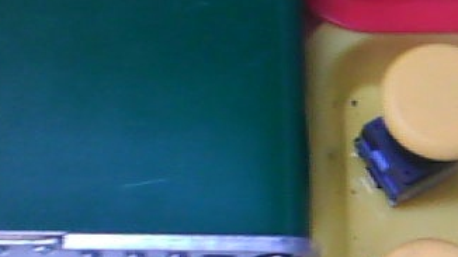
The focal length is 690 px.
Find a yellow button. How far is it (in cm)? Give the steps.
Location: (440, 90)
Edges: (442, 44), (442, 159)
Apparent size = 159 − 44 = 115 px
Physical size ≈ 3.7 cm
Distance = focal length × physical size ÷ apparent size = 690 × 3.7 ÷ 115 = 22.2 cm
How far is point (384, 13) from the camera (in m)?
0.28
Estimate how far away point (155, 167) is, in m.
0.23
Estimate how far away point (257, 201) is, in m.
0.22
